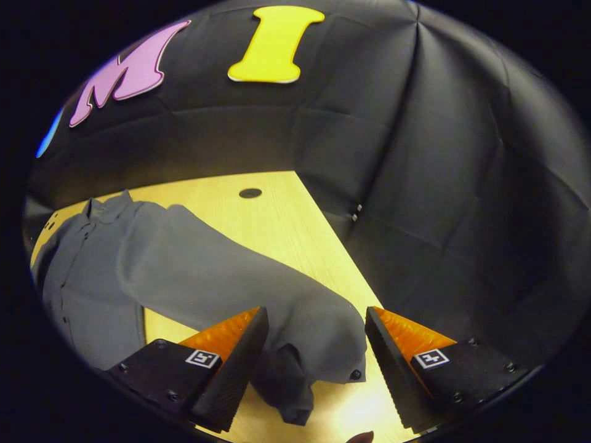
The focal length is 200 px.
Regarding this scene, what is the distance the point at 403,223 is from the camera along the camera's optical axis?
500mm

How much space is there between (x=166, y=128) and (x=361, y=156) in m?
0.591

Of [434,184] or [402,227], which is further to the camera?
[402,227]

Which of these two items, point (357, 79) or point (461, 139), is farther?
point (357, 79)

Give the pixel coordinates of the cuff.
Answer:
[316,344]

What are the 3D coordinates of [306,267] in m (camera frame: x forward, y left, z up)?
(0.276, -0.016, -0.075)

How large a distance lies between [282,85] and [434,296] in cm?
76.6

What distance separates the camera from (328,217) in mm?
716

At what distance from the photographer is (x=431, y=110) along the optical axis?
353mm

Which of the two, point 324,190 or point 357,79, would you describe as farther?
point 324,190

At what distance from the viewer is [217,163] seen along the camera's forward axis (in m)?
0.544

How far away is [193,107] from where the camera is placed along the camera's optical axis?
1.238 feet

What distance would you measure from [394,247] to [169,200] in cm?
64.8

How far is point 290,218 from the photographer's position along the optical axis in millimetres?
387

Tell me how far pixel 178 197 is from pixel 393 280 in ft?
2.209

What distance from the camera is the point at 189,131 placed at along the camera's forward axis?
1.416 ft

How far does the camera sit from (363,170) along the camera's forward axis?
23.75 inches

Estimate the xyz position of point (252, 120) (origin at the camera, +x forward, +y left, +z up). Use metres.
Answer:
(0.467, 0.125, 0.311)
